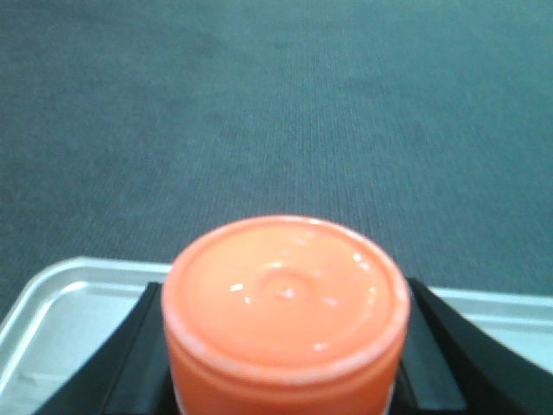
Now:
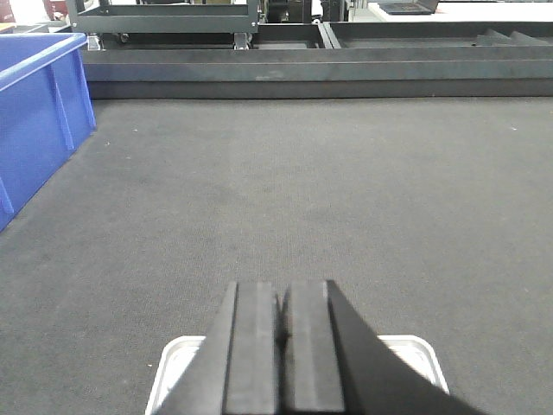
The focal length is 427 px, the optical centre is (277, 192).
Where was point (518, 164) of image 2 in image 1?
out of view
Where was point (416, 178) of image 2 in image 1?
[516, 52]
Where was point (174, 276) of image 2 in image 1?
[98, 149]
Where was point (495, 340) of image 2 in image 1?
out of view
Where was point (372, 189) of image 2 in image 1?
[449, 59]
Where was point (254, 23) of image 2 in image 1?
out of view
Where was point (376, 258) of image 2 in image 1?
[469, 154]
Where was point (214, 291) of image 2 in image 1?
[169, 182]
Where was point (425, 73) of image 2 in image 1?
out of view
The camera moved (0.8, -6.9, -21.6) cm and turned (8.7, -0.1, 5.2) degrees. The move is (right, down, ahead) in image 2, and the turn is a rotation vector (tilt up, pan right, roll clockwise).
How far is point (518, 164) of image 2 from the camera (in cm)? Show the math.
Match in image 1: out of view, so can't triangulate
Depth by eye: about 67.0 cm
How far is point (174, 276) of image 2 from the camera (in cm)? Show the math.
Match in image 1: (98, 149)
Lens distortion: small
Corrected for the turn = (98, 149) rotated by (-8.7, 0.1, -5.2) degrees = (99, 230)
Shift in x = 99 - 174 = -75 px
Pixels from centre = 99 - 277 = -178 px
Depth = (focal length * move right - pixels from centre * move ahead) / shift = (427 * 0.8 - (-178) * (-21.6)) / (-75) = (341.6 - 3844.8) / (-75) = -3503.2 / (-75) = 46.7 cm
